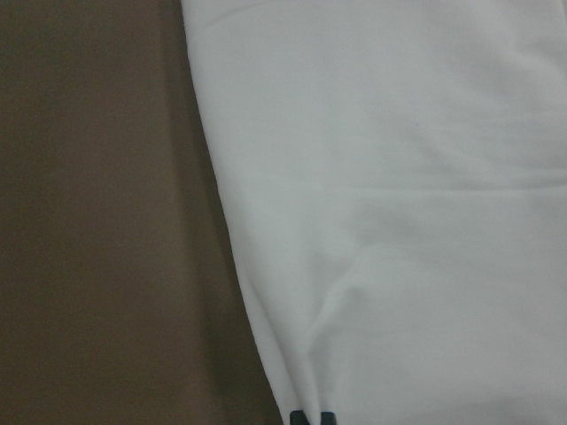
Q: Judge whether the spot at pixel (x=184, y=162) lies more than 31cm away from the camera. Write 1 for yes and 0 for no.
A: 0
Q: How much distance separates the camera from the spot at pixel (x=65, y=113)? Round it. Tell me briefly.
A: Roughly 16cm from the viewpoint.
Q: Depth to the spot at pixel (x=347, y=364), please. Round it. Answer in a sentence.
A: The camera is 17cm from the spot at pixel (x=347, y=364).
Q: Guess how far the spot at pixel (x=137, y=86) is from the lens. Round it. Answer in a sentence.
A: I'd say 17cm.
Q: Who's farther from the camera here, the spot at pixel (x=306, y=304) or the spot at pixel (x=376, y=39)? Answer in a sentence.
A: The spot at pixel (x=376, y=39) sits farther back.
